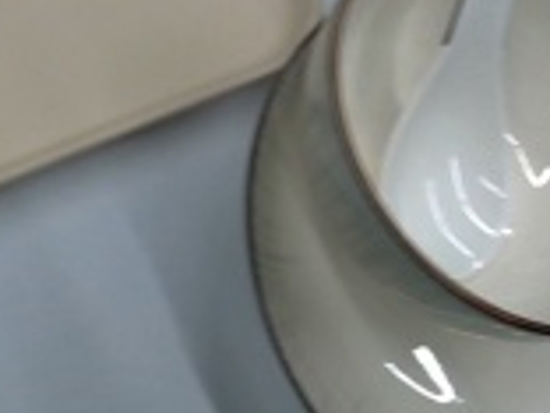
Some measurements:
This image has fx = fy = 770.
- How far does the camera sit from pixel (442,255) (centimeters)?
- 23.4 centimeters
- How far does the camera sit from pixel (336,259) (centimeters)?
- 24.0 centimeters
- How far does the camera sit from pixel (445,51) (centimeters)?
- 22.2 centimeters
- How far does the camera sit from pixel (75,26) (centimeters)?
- 24.0 centimeters
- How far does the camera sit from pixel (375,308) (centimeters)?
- 24.4 centimeters
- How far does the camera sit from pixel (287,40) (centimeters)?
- 26.2 centimeters
